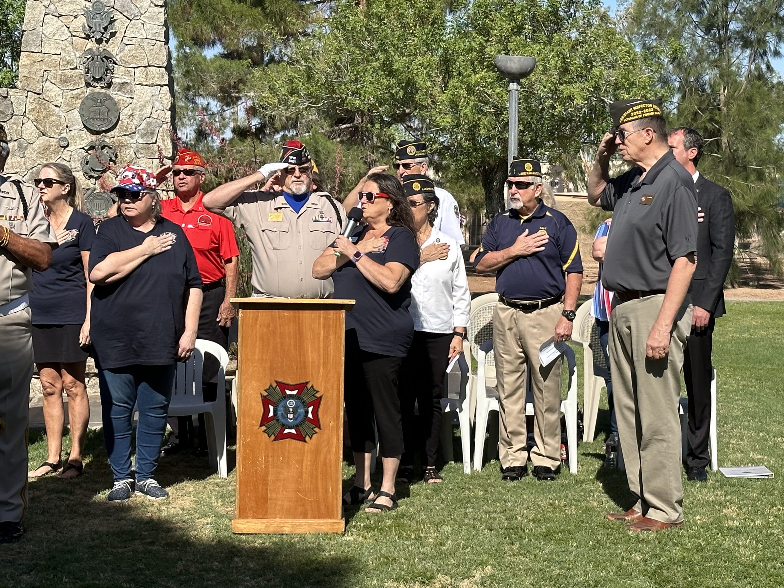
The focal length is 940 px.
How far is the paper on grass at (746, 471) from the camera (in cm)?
622.7
